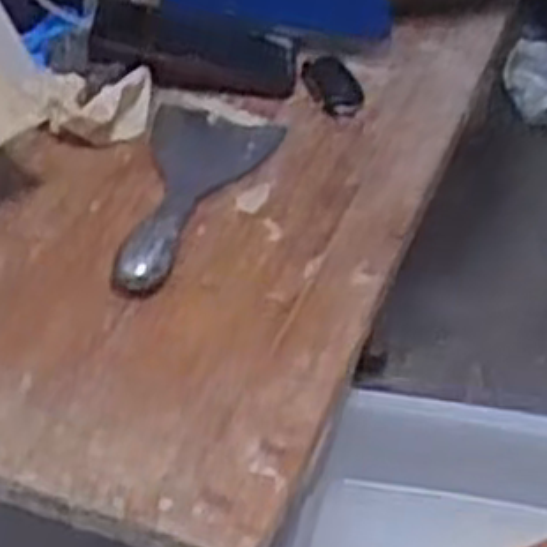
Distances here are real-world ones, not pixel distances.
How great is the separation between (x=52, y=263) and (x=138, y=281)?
0.207 ft

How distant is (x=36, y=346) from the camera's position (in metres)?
0.764

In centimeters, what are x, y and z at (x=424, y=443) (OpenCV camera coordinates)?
(10.7, 12.0, 93.5)

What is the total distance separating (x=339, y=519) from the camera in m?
0.970

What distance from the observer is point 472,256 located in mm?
1686

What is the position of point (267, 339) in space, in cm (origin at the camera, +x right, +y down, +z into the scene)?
(-0.4, 3.9, 78.6)

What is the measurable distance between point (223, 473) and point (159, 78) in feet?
1.270

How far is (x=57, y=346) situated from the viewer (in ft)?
2.508

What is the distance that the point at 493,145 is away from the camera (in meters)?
1.917

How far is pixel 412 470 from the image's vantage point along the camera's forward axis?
0.948 m

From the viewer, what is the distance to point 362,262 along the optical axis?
84.7cm

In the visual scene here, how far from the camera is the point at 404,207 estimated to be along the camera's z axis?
891 millimetres

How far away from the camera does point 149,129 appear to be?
36.71 inches

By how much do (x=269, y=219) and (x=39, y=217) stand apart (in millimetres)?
152

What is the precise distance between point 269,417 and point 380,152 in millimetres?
271

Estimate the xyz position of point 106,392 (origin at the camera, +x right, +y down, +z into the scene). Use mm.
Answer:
(-94, 67, 737)

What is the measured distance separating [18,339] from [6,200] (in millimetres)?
146
